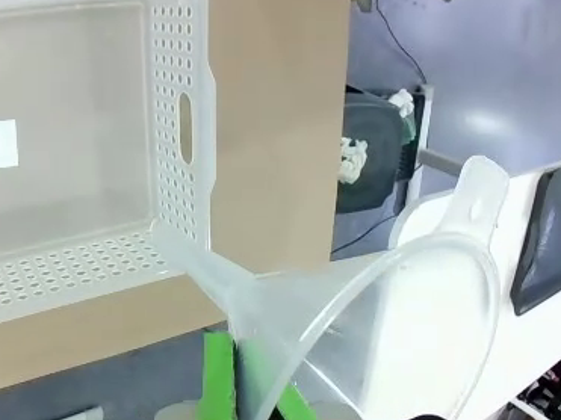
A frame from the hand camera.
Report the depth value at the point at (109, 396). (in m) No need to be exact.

about 1.52 m

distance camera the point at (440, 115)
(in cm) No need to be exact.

about 199 cm

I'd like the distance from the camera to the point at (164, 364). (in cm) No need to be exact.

about 161 cm

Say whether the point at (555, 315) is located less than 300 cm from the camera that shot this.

yes

